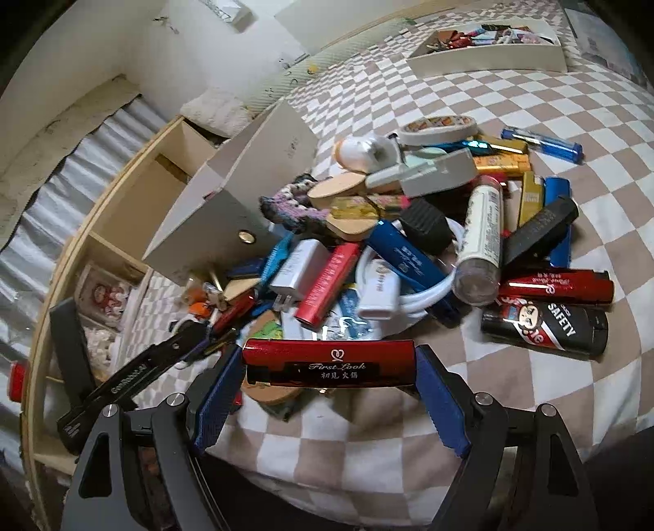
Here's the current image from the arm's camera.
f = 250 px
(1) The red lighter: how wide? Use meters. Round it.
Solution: 0.02 meters
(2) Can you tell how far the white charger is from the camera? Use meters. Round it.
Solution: 0.19 meters
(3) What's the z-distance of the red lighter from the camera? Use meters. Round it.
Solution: 0.10 meters
